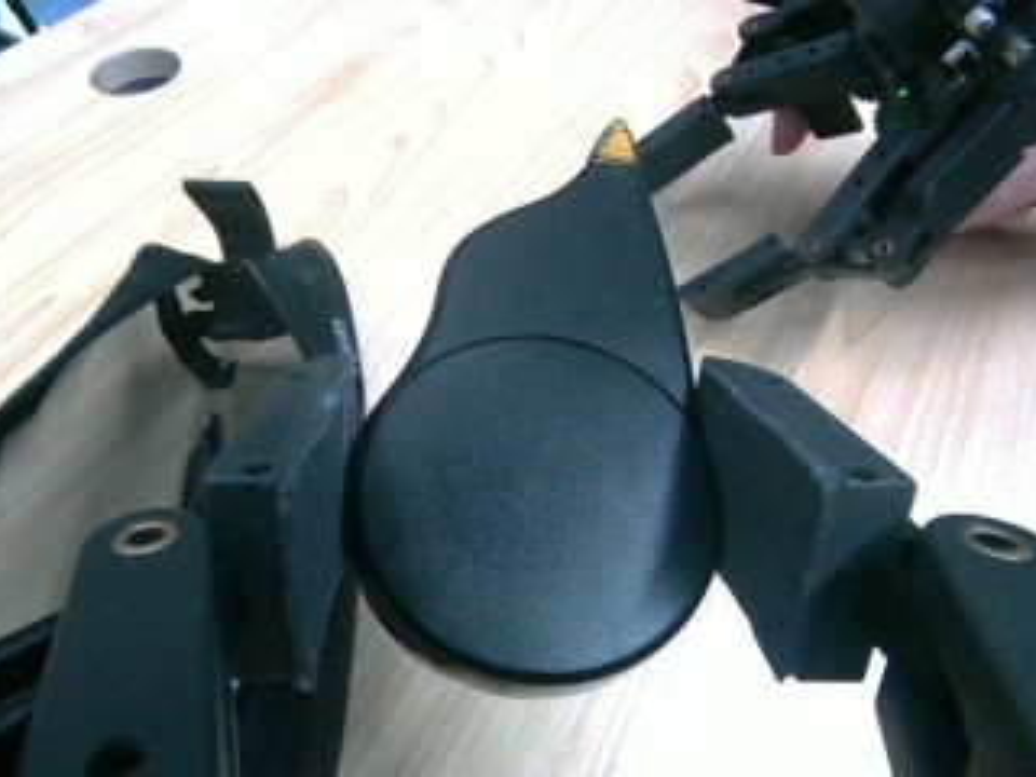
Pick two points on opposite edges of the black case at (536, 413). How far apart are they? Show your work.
Actual span ≈ 4.6 cm
Opposite edges: (361, 446), (689, 386)
Apparent span = √((689 − 361)² + (446 − 386)²) = 333 px
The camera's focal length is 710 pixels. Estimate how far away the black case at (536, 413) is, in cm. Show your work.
Depth = focal length × actual span / apparent span = 710 × 4.6 / 333 = 9.8 cm
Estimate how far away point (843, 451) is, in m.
0.076
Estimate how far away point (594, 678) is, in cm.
8.1
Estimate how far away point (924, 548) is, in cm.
6.9
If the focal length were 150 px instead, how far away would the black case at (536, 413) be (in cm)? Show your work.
Depth = focal length × actual span / apparent span = 150 × 4.6 / 333 = 2.1 cm
